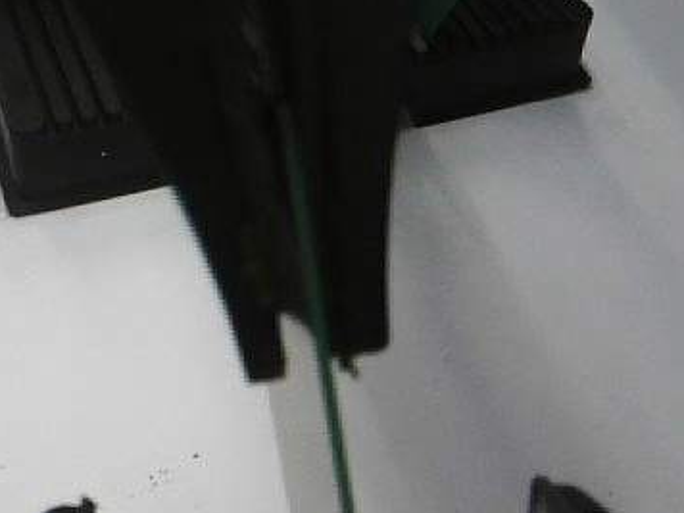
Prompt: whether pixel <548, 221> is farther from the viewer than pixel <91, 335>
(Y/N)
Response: Y.

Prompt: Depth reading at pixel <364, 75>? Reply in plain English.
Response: The depth is 9.3 centimetres.

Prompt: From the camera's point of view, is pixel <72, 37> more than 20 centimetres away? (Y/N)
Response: Y.

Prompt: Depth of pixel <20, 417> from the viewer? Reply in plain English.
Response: I'd estimate 31.8 centimetres.

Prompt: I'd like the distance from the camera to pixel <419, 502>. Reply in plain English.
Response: It's 32.7 centimetres away.

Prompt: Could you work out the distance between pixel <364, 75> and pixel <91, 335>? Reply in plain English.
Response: The distance is about 26.8 centimetres.

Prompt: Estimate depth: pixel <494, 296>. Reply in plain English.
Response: Roughly 38.1 centimetres from the viewpoint.

